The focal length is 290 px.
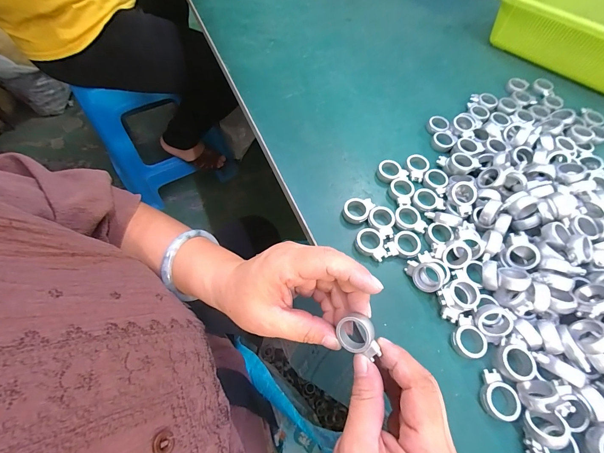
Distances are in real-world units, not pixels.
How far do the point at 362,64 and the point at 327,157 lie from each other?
7.28 inches

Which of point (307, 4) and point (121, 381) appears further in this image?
point (307, 4)

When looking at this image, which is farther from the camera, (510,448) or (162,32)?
(162,32)

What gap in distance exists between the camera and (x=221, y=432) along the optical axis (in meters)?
0.199

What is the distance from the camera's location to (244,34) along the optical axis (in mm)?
429

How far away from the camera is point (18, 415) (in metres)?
0.130

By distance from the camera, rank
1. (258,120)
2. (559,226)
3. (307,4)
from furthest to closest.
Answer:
(307,4)
(258,120)
(559,226)

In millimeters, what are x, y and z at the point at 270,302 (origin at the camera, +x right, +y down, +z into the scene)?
(-22, 55, 209)

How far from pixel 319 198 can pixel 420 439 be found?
0.216m

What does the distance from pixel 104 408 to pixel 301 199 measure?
226 mm

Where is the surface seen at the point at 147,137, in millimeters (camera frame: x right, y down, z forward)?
(-658, -381, 1228)

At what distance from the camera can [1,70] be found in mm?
1006

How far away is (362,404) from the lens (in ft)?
0.594

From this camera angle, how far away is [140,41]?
0.657m

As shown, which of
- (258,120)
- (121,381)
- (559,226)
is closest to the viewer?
(121,381)

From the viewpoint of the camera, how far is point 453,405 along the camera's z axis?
0.222 metres

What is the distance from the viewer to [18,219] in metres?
0.167

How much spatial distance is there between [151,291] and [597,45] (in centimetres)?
59.5

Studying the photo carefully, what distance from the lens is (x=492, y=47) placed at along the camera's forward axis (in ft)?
1.514

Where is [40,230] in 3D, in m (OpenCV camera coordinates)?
(-0.158, 0.002, 0.176)

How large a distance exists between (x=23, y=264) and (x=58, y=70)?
73.9cm

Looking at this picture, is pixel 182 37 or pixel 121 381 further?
pixel 182 37

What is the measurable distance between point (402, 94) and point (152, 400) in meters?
0.425
